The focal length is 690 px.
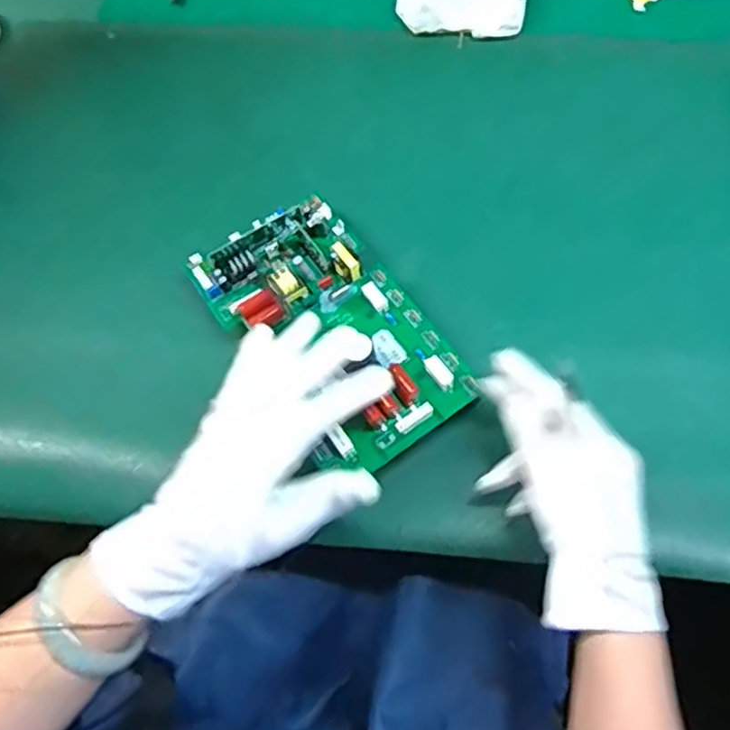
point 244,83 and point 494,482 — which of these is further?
point 244,83

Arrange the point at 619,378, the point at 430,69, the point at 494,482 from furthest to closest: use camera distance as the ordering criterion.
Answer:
the point at 430,69
the point at 619,378
the point at 494,482

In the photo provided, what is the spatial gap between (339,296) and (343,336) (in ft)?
0.27

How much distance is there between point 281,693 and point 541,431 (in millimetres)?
283

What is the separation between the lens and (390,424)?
0.48 m

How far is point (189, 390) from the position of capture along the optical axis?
0.58 meters

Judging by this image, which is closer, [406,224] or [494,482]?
[494,482]

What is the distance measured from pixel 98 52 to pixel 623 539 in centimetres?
66.0

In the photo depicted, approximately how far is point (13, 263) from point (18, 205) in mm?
64

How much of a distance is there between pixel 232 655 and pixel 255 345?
234 mm

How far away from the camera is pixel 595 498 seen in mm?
393

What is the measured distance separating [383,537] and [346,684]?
15.8 cm

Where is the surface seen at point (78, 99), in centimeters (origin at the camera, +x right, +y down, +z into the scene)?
(-27.4, -25.7, 67.2)

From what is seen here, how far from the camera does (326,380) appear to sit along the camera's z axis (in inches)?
17.08

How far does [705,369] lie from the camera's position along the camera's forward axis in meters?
0.50

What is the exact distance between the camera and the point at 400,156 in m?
0.60

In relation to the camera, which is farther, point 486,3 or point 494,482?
point 486,3

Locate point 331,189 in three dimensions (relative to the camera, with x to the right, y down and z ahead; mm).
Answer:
(-28, -155, 601)

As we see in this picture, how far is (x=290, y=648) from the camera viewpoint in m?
0.55

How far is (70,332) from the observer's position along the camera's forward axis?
22.53 inches

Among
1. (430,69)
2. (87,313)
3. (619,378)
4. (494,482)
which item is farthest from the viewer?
(430,69)

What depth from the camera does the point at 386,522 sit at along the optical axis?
0.48 m

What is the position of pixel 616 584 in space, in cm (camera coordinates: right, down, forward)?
(14.0, 12.0, 38.5)
